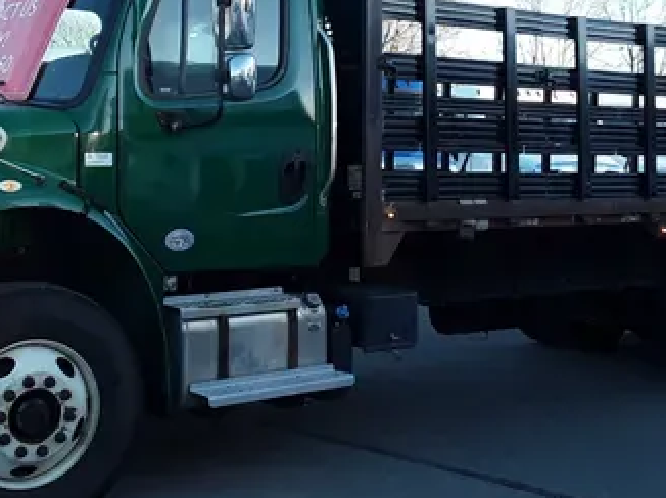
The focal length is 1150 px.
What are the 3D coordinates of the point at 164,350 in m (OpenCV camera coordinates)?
(-0.79, 0.47, 5.42)

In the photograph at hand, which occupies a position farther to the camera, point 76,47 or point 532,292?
point 532,292

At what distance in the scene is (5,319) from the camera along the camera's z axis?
4.78 meters

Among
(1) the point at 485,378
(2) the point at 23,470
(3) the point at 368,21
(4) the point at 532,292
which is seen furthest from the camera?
(1) the point at 485,378

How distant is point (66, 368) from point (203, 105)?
1.41m

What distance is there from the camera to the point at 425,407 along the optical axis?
7.78 meters

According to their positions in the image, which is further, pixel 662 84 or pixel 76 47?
pixel 662 84

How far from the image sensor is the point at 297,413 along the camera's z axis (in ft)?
24.4

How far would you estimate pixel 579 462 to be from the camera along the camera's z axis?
253 inches

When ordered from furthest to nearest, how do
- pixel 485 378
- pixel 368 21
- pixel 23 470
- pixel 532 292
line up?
pixel 485 378
pixel 532 292
pixel 368 21
pixel 23 470

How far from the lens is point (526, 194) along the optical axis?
672 cm

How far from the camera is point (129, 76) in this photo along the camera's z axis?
530cm

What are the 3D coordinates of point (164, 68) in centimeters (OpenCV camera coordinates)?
(-80, -86, 539)

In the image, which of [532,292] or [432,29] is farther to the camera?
[532,292]

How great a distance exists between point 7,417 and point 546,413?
4.02 m

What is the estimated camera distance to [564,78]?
6.89m

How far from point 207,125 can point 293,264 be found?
0.90 meters

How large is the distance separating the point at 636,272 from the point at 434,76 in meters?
2.65

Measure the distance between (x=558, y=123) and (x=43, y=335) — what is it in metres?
3.44

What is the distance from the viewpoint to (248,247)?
578 cm

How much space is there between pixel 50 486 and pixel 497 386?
4.41 m

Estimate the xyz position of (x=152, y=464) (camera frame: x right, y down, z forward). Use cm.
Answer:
(-96, 114, 616)

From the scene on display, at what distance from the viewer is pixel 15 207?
193 inches
